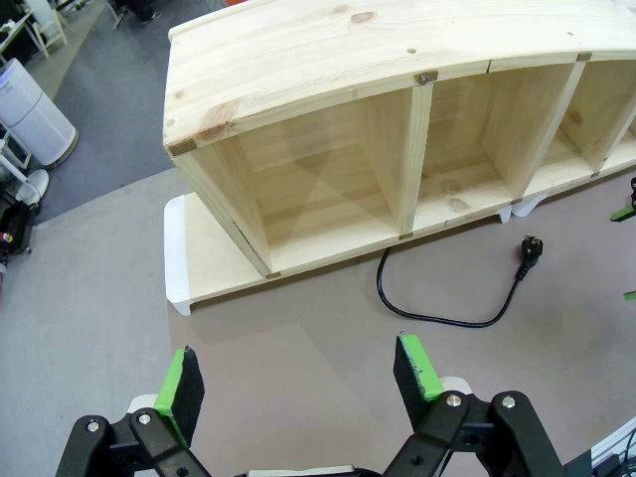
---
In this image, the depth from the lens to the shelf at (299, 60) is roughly two hundred sixty millimetres.
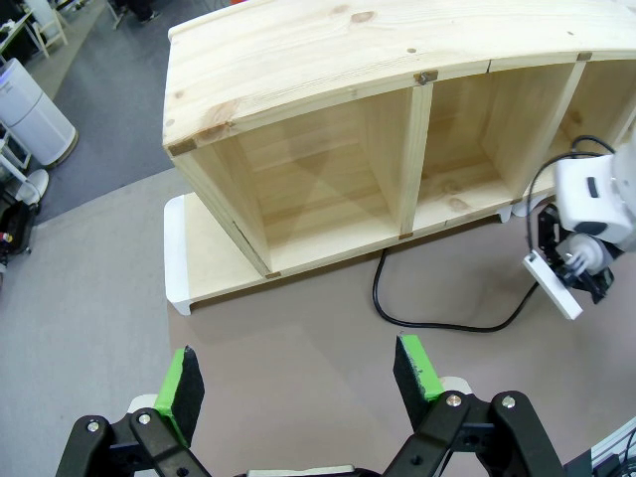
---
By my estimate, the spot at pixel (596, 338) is four hundred eighteen millimetres from the camera.
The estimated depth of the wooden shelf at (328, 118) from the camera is five hundred two millimetres.
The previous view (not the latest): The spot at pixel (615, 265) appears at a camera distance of four hundred sixty-one millimetres.
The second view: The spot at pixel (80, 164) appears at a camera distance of one thousand seven hundred eighty-four millimetres.
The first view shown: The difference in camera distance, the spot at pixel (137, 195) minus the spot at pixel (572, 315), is one thousand one hundred forty-six millimetres.
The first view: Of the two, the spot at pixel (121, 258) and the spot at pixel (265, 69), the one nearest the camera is the spot at pixel (265, 69).
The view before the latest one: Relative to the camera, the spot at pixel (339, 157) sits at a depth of five hundred fifty-three millimetres.
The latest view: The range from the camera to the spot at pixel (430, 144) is five hundred twenty-eight millimetres.
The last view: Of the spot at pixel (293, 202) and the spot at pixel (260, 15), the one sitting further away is the spot at pixel (293, 202).
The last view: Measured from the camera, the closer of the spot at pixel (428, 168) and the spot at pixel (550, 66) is the spot at pixel (550, 66).
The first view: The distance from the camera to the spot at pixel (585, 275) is four hundred sixty-five millimetres.
